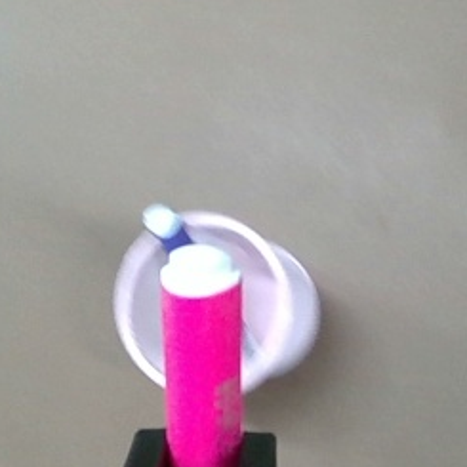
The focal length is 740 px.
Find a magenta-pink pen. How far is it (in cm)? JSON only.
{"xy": [201, 279], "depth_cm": 13.2}
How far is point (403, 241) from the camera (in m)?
0.44
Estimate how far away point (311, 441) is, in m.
0.44
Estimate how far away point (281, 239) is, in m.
0.46
